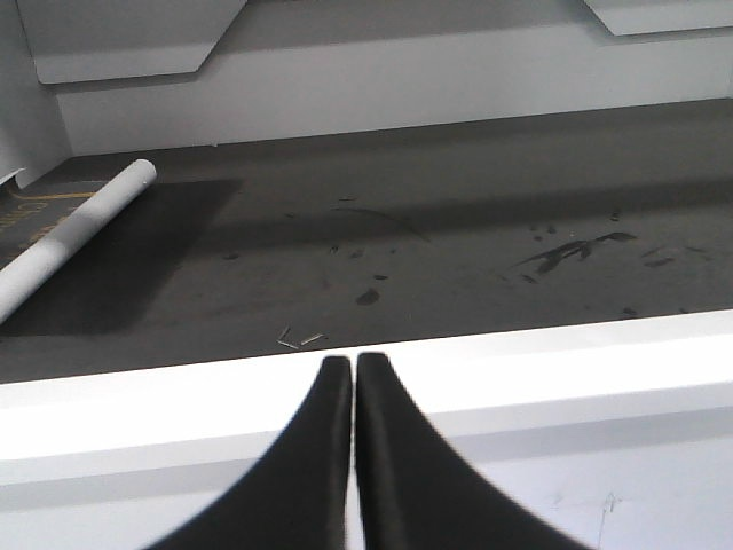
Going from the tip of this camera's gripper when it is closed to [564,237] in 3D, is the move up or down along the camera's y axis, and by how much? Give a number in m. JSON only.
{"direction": "up", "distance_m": 0.042}

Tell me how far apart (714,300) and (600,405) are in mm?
170

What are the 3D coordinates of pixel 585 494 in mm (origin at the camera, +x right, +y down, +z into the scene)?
(149, 158, 364)

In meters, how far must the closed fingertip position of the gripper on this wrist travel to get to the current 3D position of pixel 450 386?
0.222

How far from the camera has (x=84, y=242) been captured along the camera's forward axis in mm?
593

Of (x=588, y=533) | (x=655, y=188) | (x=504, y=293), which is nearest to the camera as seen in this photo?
(x=588, y=533)

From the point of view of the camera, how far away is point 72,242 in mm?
564

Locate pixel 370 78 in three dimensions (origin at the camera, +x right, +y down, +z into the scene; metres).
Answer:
(0.029, -0.306, 1.000)

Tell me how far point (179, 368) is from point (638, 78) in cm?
100.3

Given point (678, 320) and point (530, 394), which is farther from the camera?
point (678, 320)

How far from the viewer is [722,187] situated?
632 mm

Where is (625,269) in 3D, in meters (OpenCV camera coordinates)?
(0.229, 0.017, 0.476)

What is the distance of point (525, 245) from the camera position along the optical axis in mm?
534

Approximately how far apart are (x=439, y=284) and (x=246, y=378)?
0.196 meters

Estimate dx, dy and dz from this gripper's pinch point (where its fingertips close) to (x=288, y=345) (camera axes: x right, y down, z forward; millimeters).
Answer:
(-48, 39, 286)

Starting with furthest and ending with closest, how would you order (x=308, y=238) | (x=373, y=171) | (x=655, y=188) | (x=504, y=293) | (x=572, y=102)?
1. (x=572, y=102)
2. (x=373, y=171)
3. (x=655, y=188)
4. (x=308, y=238)
5. (x=504, y=293)

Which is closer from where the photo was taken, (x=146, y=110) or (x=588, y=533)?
(x=588, y=533)

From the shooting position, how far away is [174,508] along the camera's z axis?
338 millimetres

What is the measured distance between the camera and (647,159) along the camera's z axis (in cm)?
74.7

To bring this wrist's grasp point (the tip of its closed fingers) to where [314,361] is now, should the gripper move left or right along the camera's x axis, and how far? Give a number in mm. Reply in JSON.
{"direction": "left", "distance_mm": 25}

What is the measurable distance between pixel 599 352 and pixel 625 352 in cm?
1.5

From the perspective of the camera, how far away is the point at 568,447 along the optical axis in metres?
0.347

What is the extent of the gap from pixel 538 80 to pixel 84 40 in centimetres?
78.4

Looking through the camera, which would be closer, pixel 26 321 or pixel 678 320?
pixel 678 320

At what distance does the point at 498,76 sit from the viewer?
1.012 m

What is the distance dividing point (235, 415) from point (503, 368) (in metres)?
0.161

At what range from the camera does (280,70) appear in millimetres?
983
